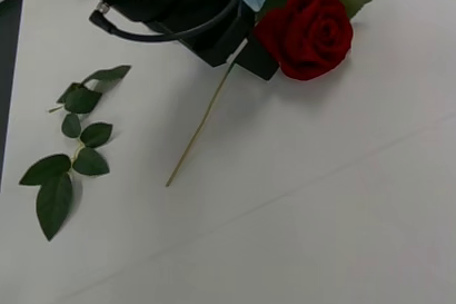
With a horizontal ruler's zero at the left edge of the photo, which has the smaller reading, the leaf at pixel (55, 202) or the red rose at pixel (311, 32)? -> the leaf
Does a band rising from the image's bottom edge touch the red rose at pixel (311, 32) before it touches the leaf? -> no
Where would you grab the leaf, its right or left side, to pull it in toward the middle of the image? -> right
To reach the red rose at pixel (311, 32) from the image centre, should the gripper move towards or away from the image's left edge? -> away from
